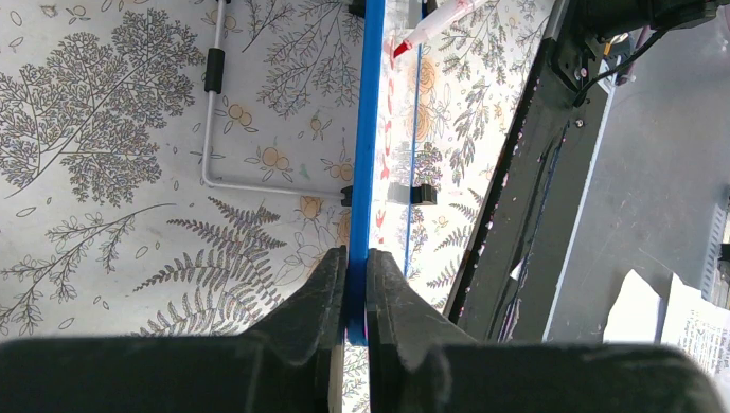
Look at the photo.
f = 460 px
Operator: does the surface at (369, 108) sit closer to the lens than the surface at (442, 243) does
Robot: yes
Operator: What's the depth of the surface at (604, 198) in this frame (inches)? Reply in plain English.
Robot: The depth at the surface at (604, 198) is 21.0 inches.
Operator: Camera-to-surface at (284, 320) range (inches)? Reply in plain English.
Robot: The estimated depth of the surface at (284, 320) from the camera is 3.4 inches.
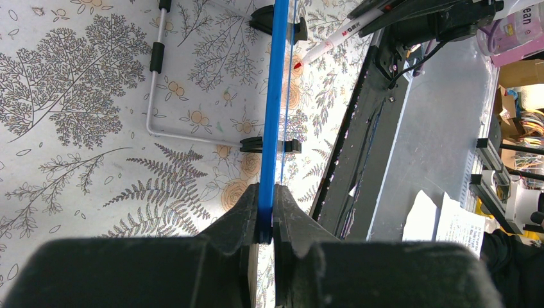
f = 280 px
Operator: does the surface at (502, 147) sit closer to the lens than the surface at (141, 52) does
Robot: no
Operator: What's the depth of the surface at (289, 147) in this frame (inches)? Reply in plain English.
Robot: The depth at the surface at (289, 147) is 12.4 inches.
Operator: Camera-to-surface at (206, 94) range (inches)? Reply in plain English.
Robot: The estimated depth of the surface at (206, 94) from the camera is 11.3 inches.
